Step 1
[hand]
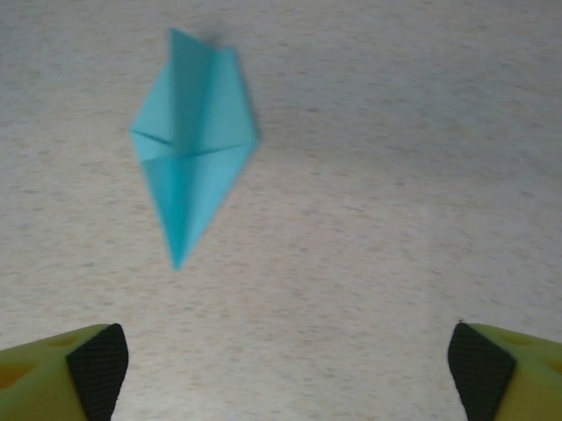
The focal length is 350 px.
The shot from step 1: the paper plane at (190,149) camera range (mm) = 302
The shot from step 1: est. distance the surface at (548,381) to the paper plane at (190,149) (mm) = 287
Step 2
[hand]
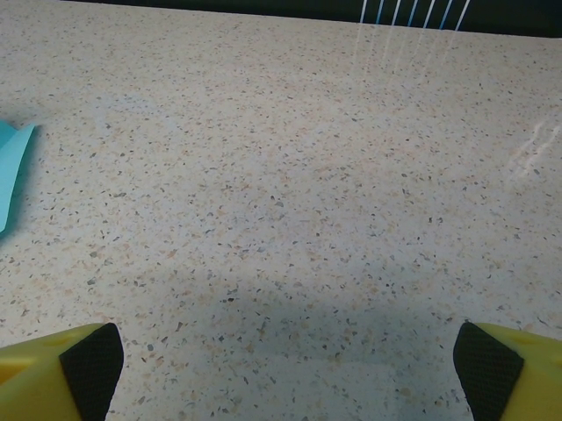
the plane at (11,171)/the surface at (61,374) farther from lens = plane at (11,171)
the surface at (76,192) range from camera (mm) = 218
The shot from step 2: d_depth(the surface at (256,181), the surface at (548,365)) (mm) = 163
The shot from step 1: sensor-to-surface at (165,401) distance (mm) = 280
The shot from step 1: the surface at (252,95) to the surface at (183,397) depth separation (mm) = 43
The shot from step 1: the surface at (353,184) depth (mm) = 304
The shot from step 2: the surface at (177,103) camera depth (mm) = 282
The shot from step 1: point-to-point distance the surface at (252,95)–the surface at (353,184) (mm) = 126
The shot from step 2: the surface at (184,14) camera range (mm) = 390
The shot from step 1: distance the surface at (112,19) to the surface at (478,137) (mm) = 372
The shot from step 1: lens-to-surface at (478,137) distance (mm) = 307
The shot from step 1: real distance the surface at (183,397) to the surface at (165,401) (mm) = 15
